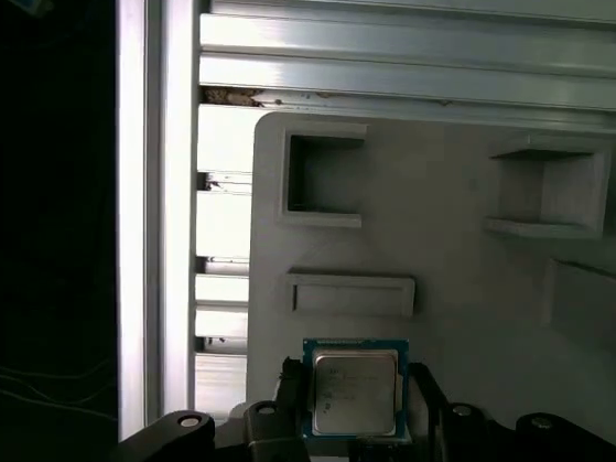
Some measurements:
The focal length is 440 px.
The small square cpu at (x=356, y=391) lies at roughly 15.4 cm from the camera.
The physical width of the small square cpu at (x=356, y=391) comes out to 3.3 cm.
